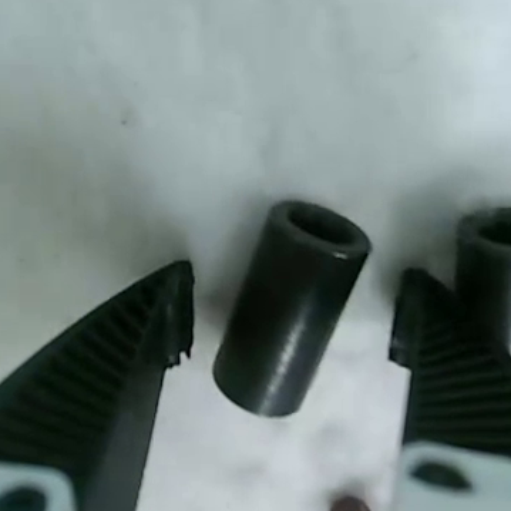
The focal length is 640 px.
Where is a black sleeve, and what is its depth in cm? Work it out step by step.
Location: (291, 336)
Edge pixels: (242, 405), (329, 209)
Size in the image = √((329 - 242)² + (405 - 209)²) = 214 px
Real size ≈ 4.0 cm
Depth = focal length · real size / size in the image = 640 · 4.0 / 214 = 12.0 cm
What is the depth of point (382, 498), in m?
0.15
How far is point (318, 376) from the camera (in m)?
0.14
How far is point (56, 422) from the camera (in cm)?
8.9
